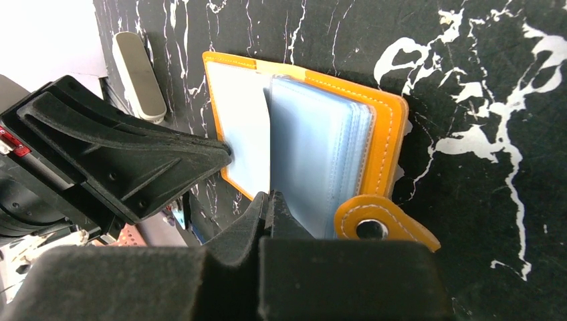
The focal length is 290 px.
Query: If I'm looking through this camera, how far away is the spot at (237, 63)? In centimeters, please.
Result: 18.0
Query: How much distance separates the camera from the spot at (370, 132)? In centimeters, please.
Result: 11.1
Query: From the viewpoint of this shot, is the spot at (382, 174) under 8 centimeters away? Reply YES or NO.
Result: NO
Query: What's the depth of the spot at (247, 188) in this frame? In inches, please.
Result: 8.3
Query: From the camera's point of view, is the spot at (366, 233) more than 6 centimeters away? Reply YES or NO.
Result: YES
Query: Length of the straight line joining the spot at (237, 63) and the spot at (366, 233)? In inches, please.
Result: 5.1
